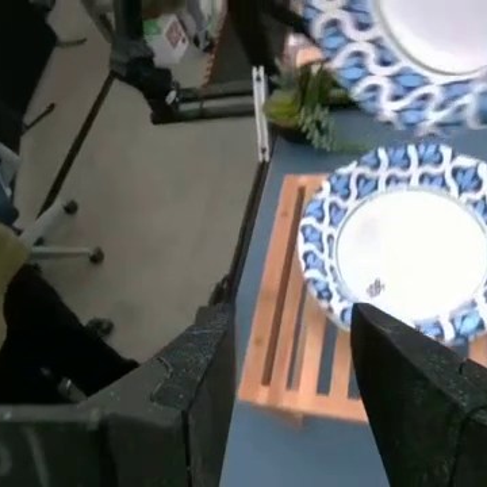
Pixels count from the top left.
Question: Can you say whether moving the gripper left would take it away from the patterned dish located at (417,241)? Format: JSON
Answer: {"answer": true}

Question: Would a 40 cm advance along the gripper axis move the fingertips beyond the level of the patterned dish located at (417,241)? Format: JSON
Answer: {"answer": true}

